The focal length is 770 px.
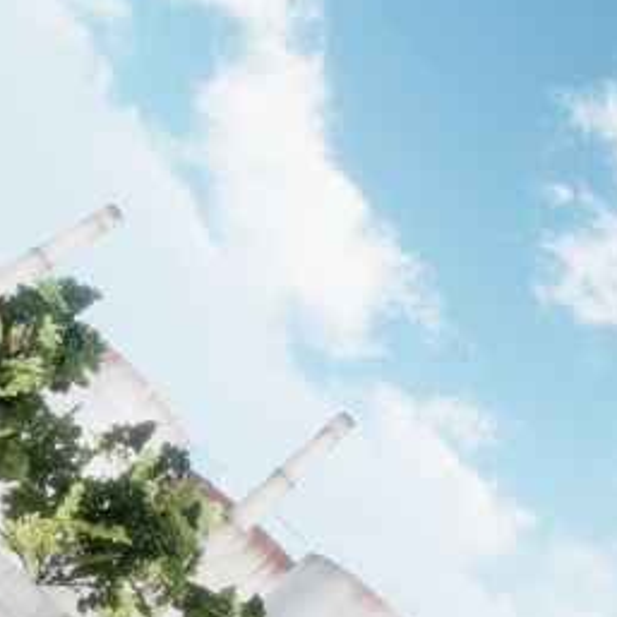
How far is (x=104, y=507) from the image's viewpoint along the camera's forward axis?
2600cm

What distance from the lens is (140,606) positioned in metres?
25.7

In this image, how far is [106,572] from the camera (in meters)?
25.5

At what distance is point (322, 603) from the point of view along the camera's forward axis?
5084 centimetres

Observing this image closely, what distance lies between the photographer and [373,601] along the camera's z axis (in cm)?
5050

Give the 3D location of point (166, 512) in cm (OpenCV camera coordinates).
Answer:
(-468, 730, 2743)

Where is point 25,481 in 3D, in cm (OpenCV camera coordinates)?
(-890, 598, 2709)

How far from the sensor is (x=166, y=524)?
2612 cm

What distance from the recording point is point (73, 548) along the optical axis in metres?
26.8

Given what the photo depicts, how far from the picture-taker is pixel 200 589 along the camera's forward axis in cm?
2635

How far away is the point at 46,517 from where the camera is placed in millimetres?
26217
